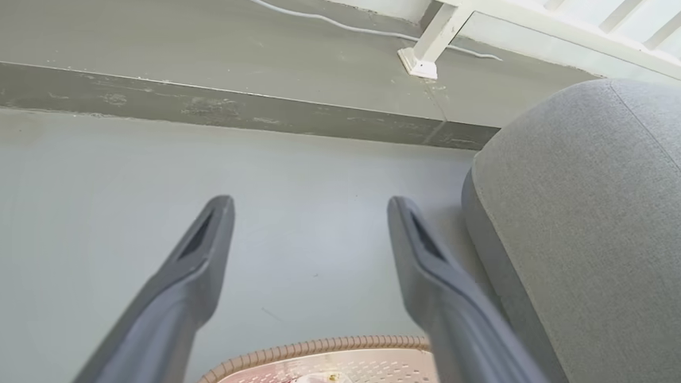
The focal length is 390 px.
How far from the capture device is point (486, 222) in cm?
57.2

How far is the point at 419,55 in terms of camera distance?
758 mm

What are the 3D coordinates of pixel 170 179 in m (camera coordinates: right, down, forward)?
(-0.223, -0.016, 0.485)

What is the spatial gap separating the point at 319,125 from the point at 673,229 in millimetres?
449

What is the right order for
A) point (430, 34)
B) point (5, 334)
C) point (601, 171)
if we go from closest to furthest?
point (5, 334) < point (601, 171) < point (430, 34)

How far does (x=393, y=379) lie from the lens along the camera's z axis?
16.33 inches

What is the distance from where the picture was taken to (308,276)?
50.1cm

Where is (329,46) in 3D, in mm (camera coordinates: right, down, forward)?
(-21, -262, 695)

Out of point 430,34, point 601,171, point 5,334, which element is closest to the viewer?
point 5,334

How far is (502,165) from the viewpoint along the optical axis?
54.8cm

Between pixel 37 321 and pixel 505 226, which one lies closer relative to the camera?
pixel 37 321

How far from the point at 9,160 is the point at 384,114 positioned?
53.0 cm

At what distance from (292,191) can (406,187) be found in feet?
0.70

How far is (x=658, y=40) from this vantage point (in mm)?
911

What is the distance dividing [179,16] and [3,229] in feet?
1.27

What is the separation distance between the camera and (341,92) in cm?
63.0

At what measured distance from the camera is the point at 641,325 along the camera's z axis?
0.40 metres

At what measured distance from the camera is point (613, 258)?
16.89 inches

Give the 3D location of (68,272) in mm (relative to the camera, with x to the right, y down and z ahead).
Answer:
(-285, 85, 372)

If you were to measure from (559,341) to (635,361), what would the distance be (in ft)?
0.26

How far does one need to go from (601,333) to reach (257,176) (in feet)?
1.47

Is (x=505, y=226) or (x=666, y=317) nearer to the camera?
(x=666, y=317)

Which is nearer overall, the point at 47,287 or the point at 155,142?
the point at 47,287
